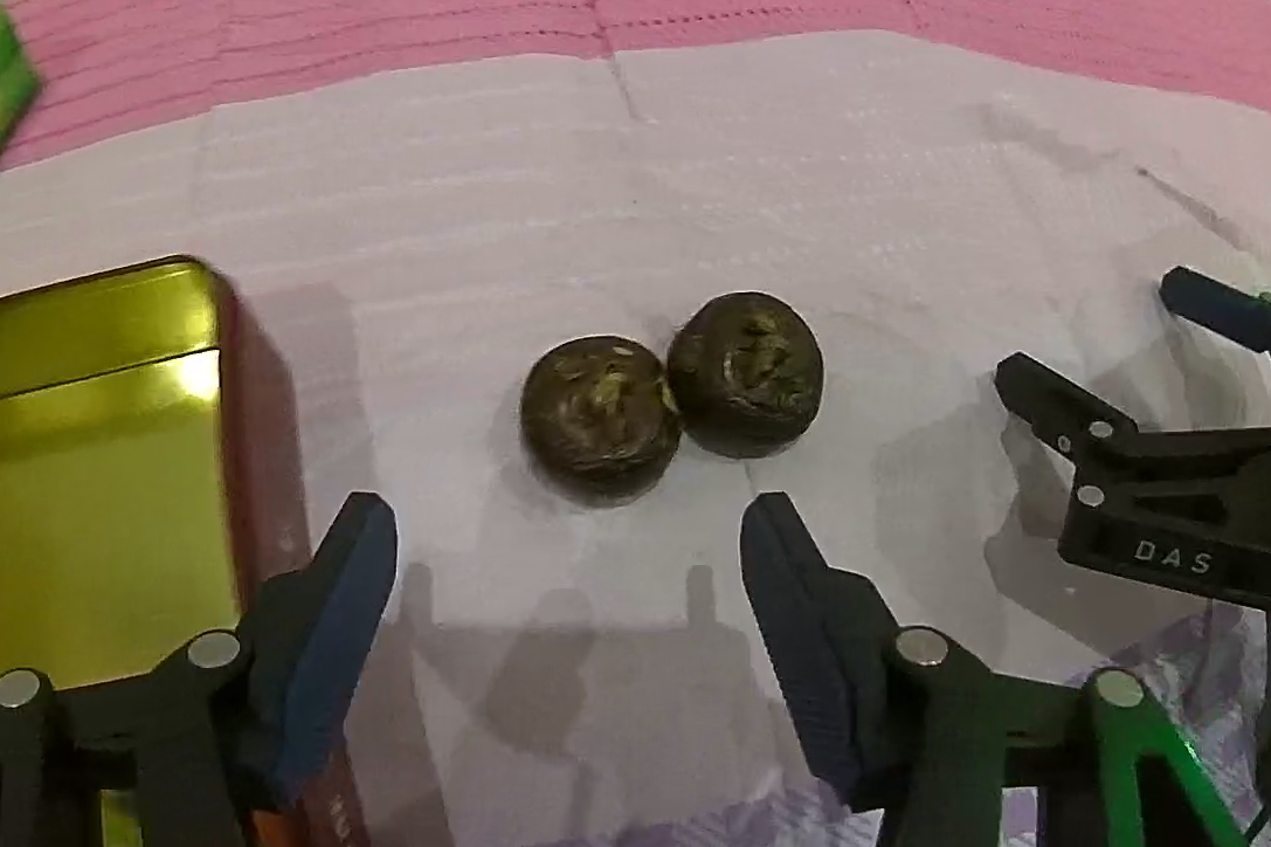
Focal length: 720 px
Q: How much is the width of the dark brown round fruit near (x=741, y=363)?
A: 4.0cm
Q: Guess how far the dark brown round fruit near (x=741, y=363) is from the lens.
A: 17.4cm
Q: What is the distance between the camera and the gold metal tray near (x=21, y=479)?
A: 17.0cm
